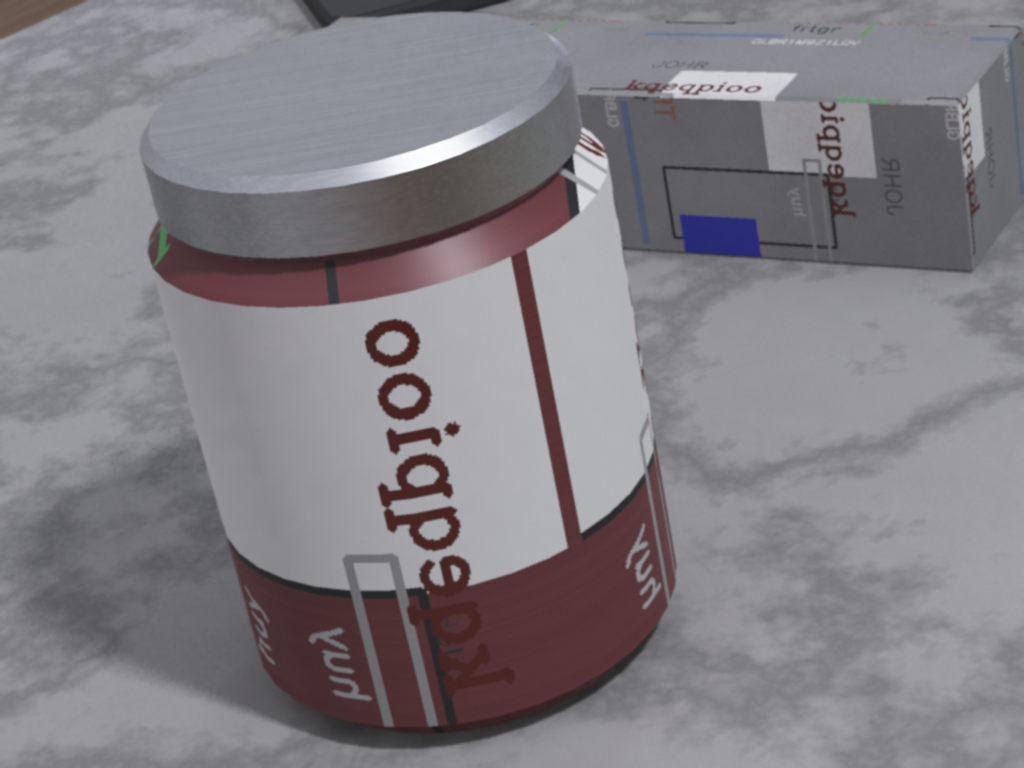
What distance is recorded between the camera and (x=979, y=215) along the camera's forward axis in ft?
1.69

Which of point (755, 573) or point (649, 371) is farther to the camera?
point (649, 371)

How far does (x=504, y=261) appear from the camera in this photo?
0.36 metres

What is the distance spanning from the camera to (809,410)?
0.47 metres

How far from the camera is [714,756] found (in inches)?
14.95

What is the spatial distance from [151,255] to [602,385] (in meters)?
0.08

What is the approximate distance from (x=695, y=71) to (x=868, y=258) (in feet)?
0.20

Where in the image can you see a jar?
(413, 367)

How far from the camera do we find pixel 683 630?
0.41 meters

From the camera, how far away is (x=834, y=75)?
0.52 metres

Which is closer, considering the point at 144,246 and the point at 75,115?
the point at 144,246

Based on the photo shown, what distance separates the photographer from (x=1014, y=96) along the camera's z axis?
0.53m

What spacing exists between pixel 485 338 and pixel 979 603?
0.352 feet

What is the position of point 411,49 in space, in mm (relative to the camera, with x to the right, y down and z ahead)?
(-17, -57, 390)

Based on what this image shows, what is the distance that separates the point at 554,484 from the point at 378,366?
0.04 metres

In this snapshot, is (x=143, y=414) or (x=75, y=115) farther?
(x=75, y=115)

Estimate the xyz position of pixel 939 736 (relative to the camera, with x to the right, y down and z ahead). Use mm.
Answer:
(69, 57, 374)

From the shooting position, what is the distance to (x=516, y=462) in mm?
371
